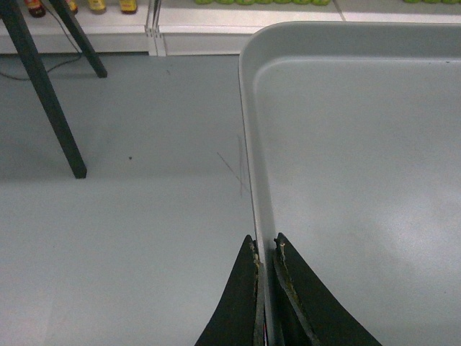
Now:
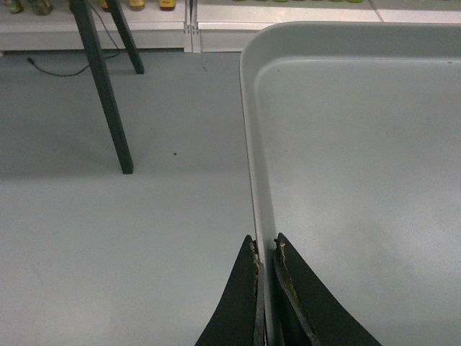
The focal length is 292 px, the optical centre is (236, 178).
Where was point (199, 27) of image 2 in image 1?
[161, 31]
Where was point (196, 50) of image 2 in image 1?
[161, 54]
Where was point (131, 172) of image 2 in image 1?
[84, 177]
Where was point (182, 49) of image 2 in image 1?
[147, 52]
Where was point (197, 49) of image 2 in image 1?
[161, 52]
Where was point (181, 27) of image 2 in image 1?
[142, 30]
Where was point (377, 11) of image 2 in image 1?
[342, 14]
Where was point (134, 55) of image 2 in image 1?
[92, 58]
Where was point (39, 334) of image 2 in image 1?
out of view
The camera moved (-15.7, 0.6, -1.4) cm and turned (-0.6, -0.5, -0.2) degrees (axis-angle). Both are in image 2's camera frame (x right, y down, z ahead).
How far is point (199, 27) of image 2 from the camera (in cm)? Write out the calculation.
In image 1: (161, 31)
Lens distortion: small
Corrected for the turn = (161, 31) rotated by (0.6, 0.5, 0.2) degrees = (164, 27)
Shift in x = 164 - 199 = -35 px
Pixels from centre = 164 - 236 = -72 px
Depth = (focal length × move right - pixels from centre × move ahead) / shift = (292 × (-15.7) - (-72) × (-1.4)) / (-35) = (-4584.4 - 100.8) / (-35) = -4685.2 / (-35) = 133.9 cm
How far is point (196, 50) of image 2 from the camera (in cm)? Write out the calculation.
In image 1: (161, 54)
Lens distortion: small
Corrected for the turn = (161, 54) rotated by (0.6, 0.5, 0.2) degrees = (164, 50)
Shift in x = 164 - 196 = -32 px
Pixels from centre = 164 - 236 = -72 px
Depth = (focal length × move right - pixels from centre × move ahead) / shift = (292 × (-15.7) - (-72) × (-1.4)) / (-32) = (-4584.4 - 100.8) / (-32) = -4685.2 / (-32) = 146.4 cm
